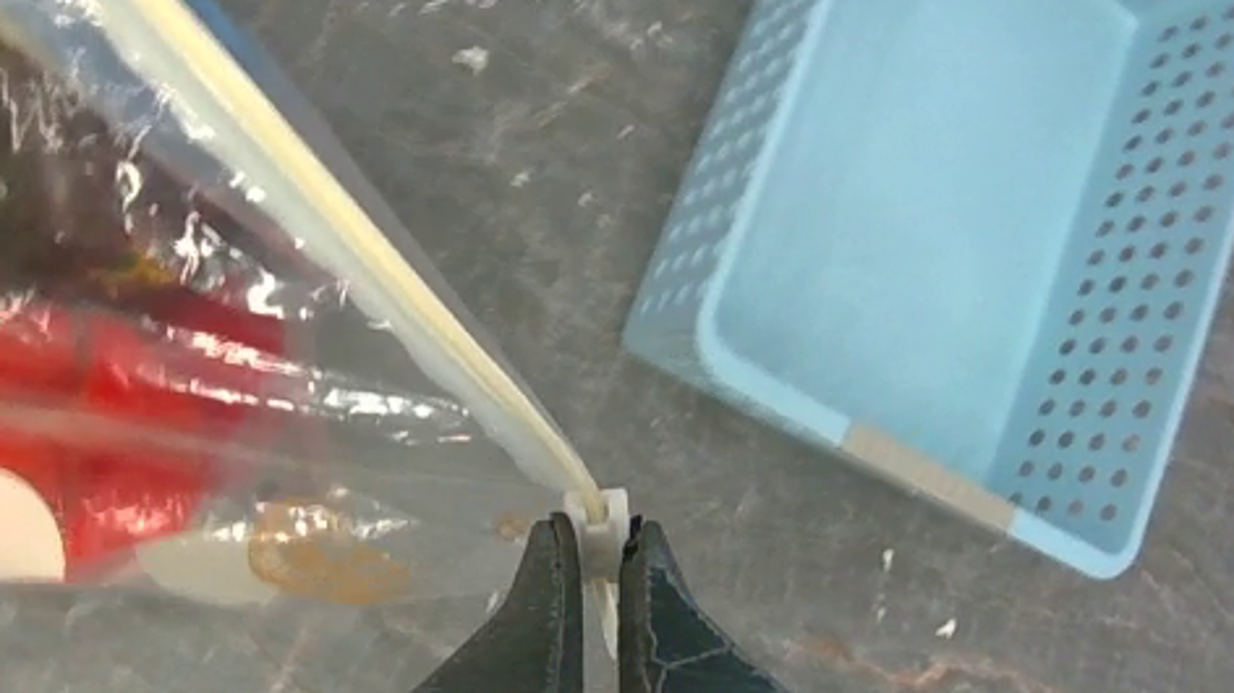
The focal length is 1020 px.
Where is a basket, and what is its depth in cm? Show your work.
Location: (952, 226)
Edges: (740, 42), (1232, 241)
Apparent span = √((1232 − 740)² + (241 − 42)²) = 531 px
Physical span ≈ 21.6 cm
Depth = focal length × physical span / apparent span = 1020 × 21.6 / 531 = 41.5 cm
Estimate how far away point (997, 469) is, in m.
0.46
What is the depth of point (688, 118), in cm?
40.6
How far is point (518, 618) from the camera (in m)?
0.10
